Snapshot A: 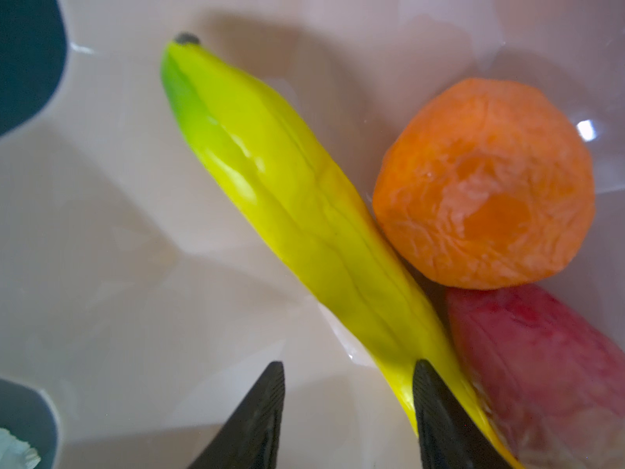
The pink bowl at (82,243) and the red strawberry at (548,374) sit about 13.5 centimeters from each other.
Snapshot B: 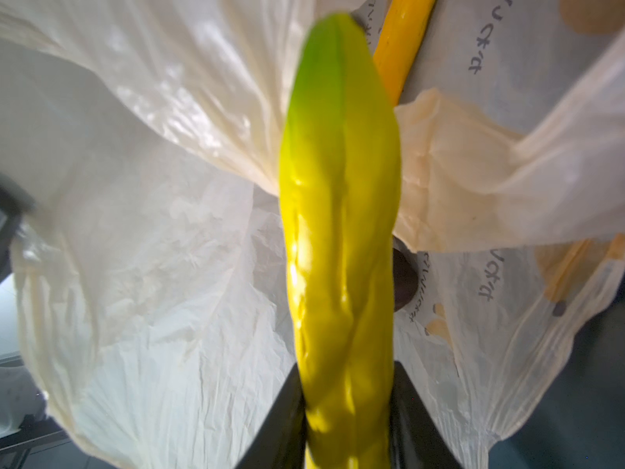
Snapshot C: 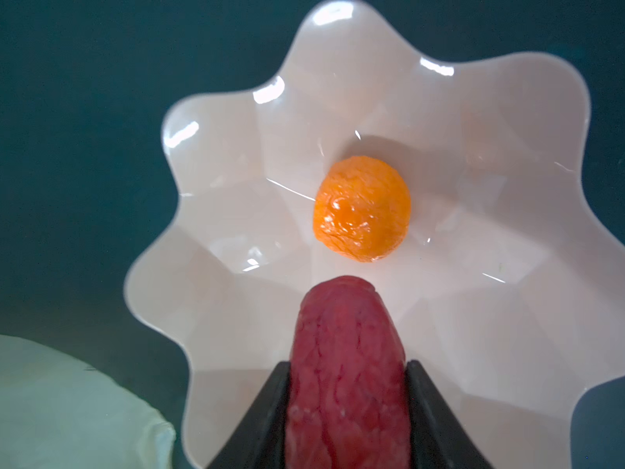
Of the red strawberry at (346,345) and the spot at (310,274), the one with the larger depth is the spot at (310,274).
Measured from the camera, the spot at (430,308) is 16.0 centimeters away.
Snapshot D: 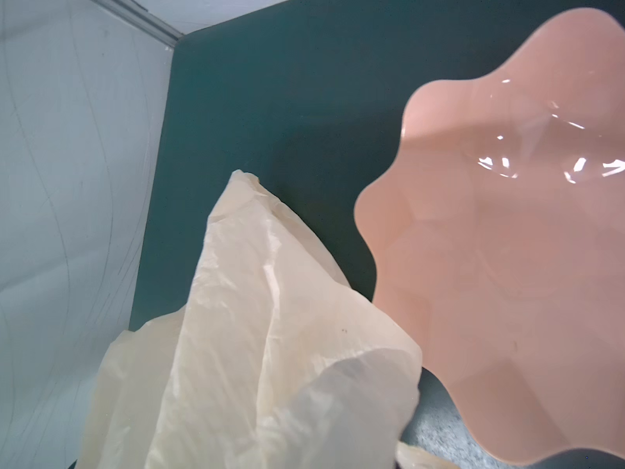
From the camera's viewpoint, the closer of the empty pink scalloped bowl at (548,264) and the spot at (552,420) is the spot at (552,420).
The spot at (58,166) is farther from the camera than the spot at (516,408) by 38.9 centimeters.
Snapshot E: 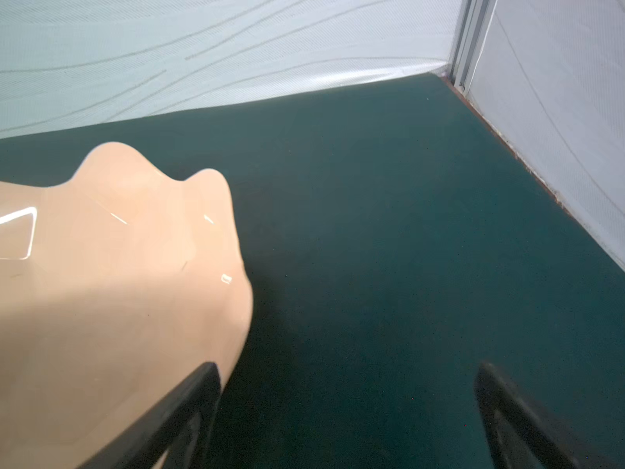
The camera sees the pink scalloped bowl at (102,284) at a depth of 21.5 centimeters.
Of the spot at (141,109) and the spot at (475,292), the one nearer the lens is the spot at (475,292).
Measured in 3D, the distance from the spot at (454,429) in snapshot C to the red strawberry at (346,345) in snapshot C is 3.3 centimeters.
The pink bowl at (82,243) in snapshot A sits 8.4 centimeters from the camera.
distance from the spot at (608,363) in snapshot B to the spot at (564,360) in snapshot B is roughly 1.8 centimeters
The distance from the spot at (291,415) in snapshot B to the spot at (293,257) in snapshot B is 4.1 centimeters.
